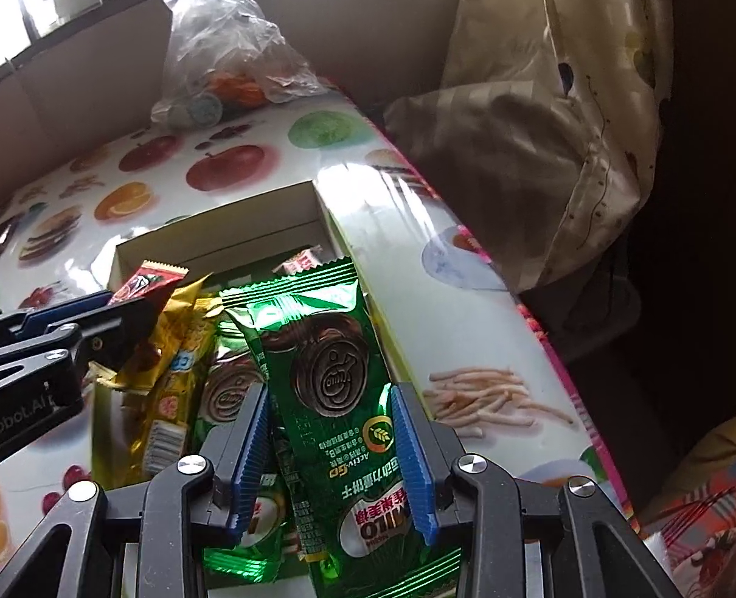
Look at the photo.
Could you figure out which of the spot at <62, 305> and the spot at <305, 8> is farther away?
spot at <305, 8>
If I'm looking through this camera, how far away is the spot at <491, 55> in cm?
49.4
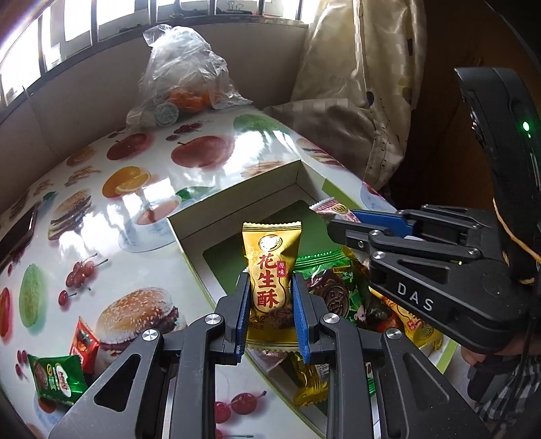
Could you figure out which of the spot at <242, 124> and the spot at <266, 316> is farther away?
spot at <242, 124>
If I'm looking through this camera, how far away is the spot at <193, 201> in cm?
21.4
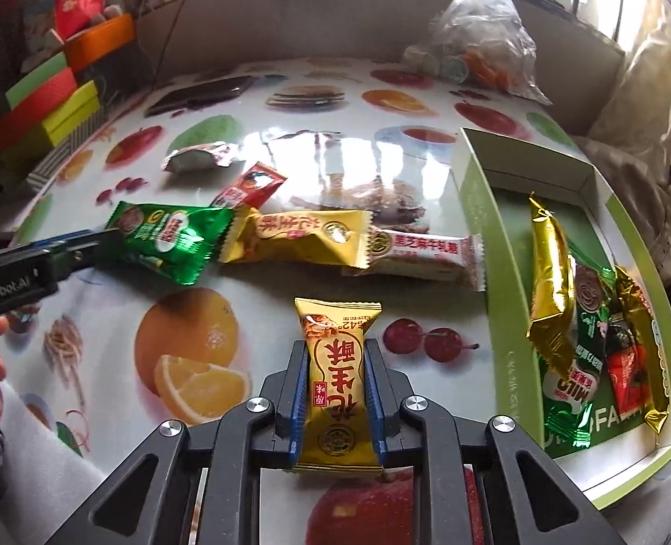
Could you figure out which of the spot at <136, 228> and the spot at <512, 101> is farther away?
spot at <512, 101>
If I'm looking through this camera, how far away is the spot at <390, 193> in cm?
18.9
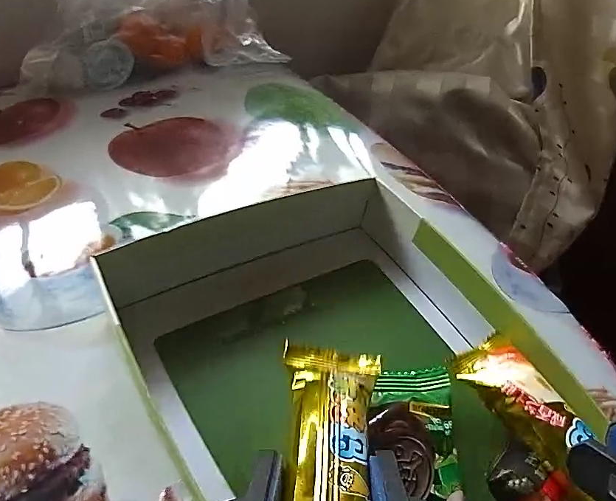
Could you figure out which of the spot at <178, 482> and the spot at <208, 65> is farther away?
spot at <208, 65>
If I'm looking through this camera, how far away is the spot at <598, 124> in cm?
48.8
